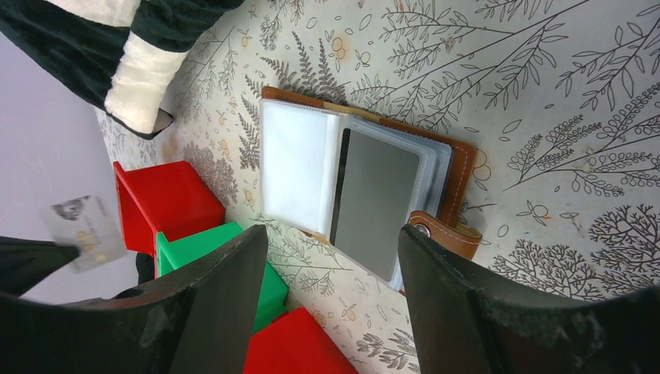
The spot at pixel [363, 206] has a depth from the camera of 20.9cm.
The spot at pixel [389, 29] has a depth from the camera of 18.0cm.
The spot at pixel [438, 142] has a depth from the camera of 17.0cm.
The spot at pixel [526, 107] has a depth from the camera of 14.3cm.
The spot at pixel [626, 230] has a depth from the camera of 12.9cm.
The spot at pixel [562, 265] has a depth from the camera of 14.8cm.
